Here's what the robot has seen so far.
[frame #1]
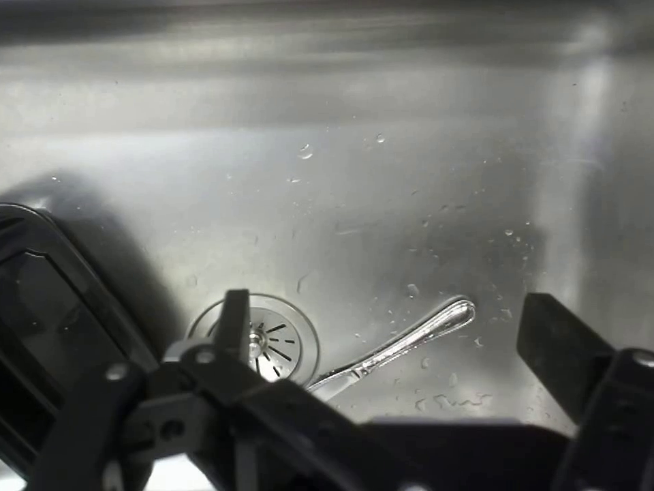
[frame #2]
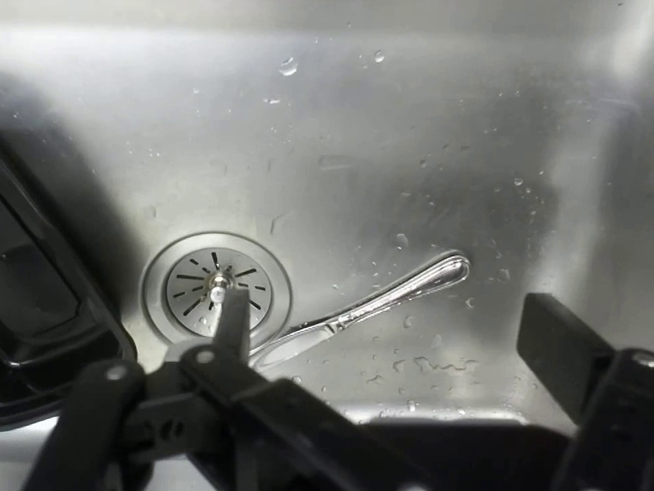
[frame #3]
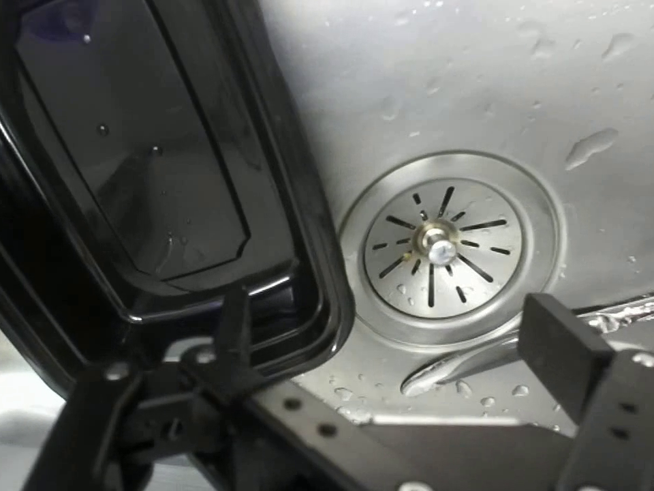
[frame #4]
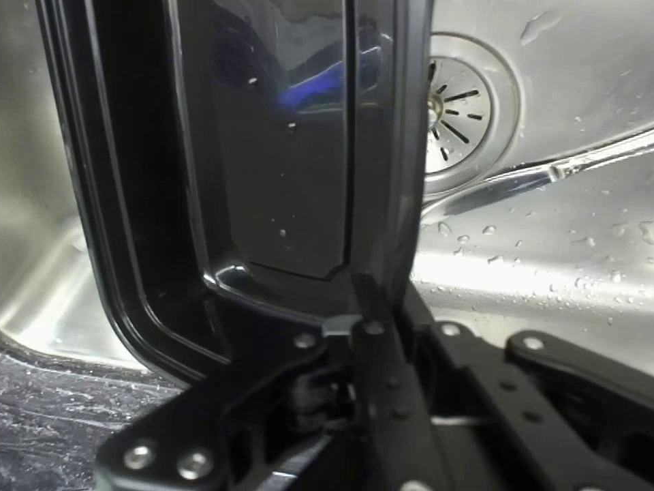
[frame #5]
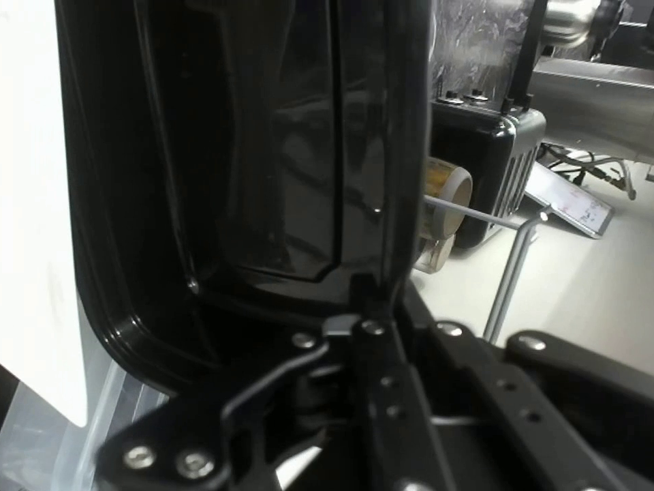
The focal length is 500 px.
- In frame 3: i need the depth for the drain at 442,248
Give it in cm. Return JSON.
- {"value_cm": 25.9}
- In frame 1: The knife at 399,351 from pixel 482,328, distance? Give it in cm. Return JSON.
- {"value_cm": 7.4}
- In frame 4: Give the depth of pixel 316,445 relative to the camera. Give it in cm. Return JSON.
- {"value_cm": 12.3}
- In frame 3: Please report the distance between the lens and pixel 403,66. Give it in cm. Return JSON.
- {"value_cm": 21.7}
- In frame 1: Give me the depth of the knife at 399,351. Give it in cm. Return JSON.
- {"value_cm": 44.2}
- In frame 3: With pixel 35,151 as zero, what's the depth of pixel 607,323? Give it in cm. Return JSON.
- {"value_cm": 6.1}
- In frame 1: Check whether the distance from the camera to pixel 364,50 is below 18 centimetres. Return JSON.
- {"value": false}
